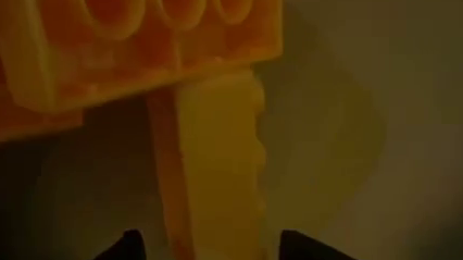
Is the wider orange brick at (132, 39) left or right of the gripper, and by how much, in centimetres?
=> 2.0 cm left
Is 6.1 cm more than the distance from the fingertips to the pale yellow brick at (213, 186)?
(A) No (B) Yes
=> (B)
